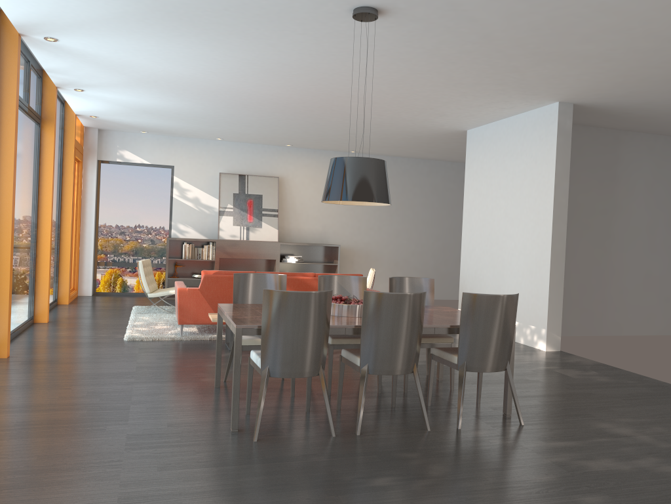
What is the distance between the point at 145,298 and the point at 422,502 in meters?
9.00

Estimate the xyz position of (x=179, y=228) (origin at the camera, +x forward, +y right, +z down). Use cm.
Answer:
(1152, -310, -36)

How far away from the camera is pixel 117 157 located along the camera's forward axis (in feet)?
36.6

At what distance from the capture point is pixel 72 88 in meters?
7.78

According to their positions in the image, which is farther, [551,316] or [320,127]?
[320,127]

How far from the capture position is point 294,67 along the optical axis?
6327 millimetres

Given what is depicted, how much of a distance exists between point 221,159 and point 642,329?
8.17 meters

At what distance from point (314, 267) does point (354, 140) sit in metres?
2.88

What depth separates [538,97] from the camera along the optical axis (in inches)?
281

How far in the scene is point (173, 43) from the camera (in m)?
5.71

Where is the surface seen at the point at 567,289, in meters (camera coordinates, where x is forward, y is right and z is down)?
(8.67, 3.46, 0.63)

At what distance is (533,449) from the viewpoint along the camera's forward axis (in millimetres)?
3800

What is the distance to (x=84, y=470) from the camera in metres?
3.15

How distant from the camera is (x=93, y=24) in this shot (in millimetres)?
5275

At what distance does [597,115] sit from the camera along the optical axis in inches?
313

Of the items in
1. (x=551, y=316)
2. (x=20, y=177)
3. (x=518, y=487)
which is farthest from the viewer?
(x=551, y=316)

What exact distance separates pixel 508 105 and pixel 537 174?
97cm

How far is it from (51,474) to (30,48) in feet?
15.6

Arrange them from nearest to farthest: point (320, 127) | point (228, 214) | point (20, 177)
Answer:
point (20, 177), point (320, 127), point (228, 214)

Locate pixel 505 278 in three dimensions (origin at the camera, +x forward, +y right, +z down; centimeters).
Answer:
(826, 242, 45)

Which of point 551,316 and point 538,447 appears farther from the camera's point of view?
point 551,316

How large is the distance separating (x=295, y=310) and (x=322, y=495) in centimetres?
116

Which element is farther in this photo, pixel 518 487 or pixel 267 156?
pixel 267 156
